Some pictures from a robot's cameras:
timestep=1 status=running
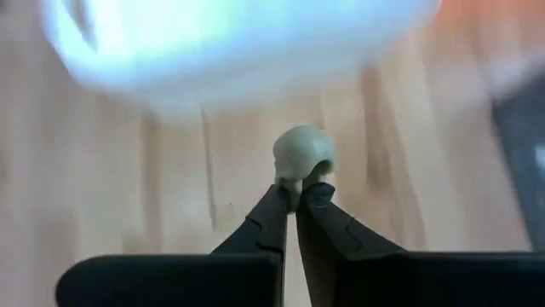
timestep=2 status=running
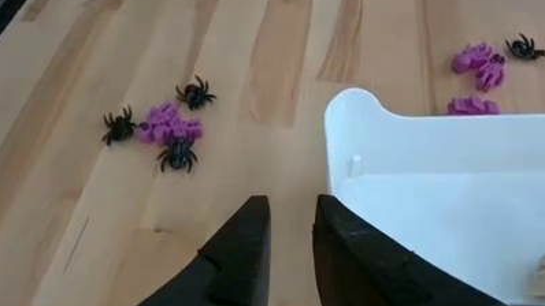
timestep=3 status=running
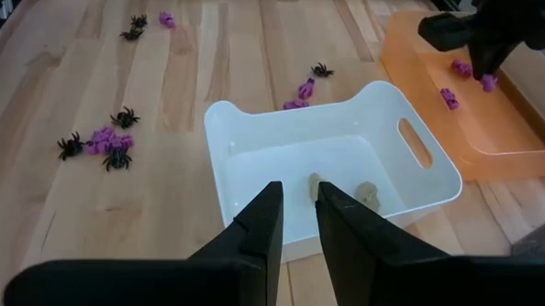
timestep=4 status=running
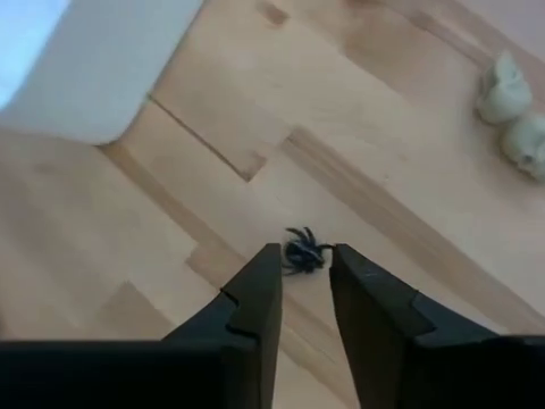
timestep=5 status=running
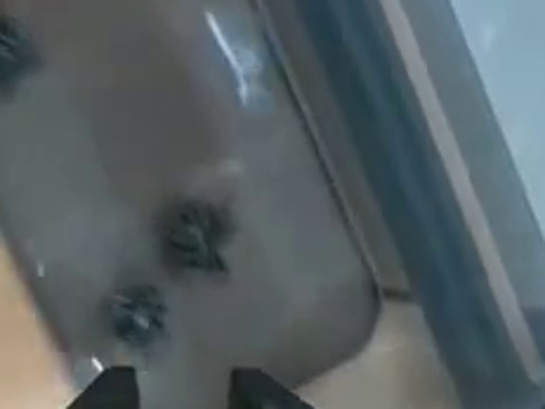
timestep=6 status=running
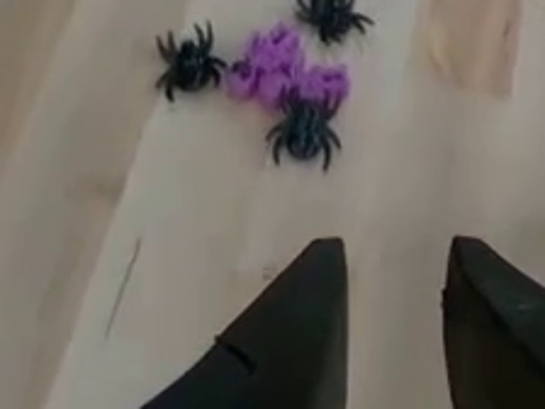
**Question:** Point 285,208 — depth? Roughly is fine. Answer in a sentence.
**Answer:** That's 29 cm.

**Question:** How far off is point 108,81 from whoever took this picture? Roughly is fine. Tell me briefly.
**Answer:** Roughly 30 cm from the viewpoint.

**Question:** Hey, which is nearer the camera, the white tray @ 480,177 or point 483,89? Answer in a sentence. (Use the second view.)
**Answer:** The white tray @ 480,177 sits closer.

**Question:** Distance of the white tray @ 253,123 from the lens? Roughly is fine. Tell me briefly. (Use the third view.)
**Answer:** Roughly 30 cm from the viewpoint.

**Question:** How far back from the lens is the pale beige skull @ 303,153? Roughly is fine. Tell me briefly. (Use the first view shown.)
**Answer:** About 10 cm from the camera.

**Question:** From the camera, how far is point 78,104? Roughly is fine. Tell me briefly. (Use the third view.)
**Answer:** 35 cm from the camera.

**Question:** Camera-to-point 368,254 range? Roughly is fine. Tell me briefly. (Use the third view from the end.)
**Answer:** Around 19 cm.

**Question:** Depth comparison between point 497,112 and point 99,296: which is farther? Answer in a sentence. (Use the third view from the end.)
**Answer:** The more distant is point 99,296.

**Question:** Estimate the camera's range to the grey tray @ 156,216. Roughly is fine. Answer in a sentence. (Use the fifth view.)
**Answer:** It's roughly 27 cm from the lens.

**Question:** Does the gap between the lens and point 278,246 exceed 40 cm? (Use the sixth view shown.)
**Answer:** no

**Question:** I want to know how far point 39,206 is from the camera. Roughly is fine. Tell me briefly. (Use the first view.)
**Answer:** Somewhere near 18 cm.

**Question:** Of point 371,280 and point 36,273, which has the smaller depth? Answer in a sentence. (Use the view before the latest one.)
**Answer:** The nearer one is point 36,273.

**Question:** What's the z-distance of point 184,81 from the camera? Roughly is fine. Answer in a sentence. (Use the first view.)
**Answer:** That's 21 cm.

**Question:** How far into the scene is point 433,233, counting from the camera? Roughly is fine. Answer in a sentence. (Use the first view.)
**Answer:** Its depth is about 19 cm.

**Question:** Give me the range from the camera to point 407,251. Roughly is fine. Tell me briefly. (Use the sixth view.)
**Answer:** Depth: 28 cm.

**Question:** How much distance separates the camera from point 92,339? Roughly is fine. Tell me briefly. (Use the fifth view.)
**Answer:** Depth: 26 cm.

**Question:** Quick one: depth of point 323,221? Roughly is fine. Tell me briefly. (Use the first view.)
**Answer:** 7 cm, roughly.

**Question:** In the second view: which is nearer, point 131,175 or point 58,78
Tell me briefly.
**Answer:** Point 131,175.

